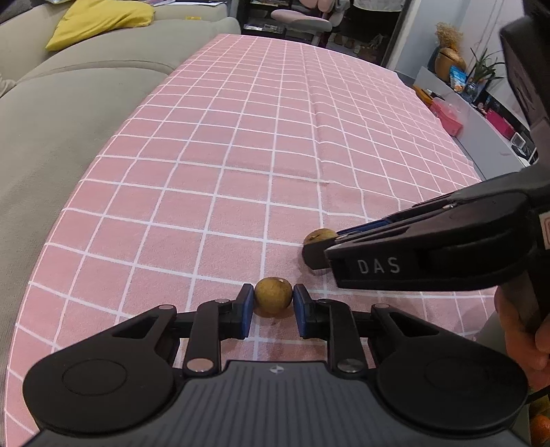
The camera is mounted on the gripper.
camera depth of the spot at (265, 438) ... 3.7cm.
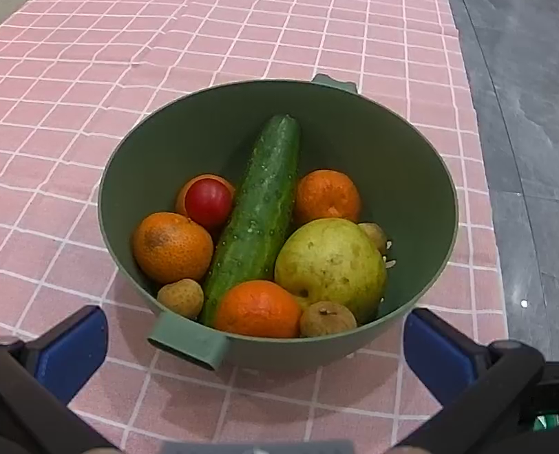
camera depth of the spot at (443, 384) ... 10.6cm.
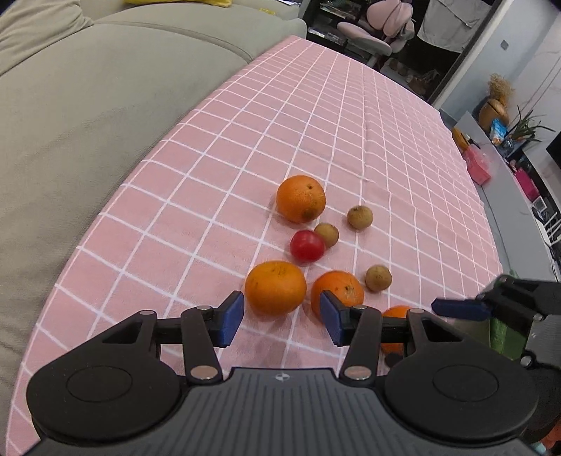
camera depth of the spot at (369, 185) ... 33.2cm.
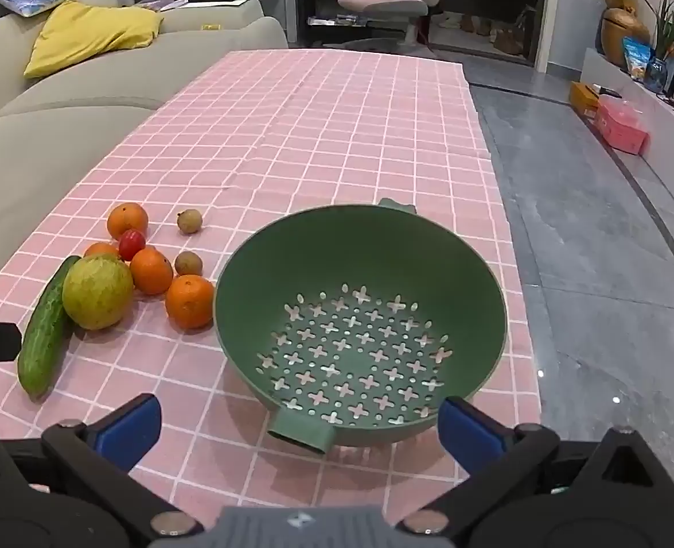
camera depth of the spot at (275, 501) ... 25.0cm.
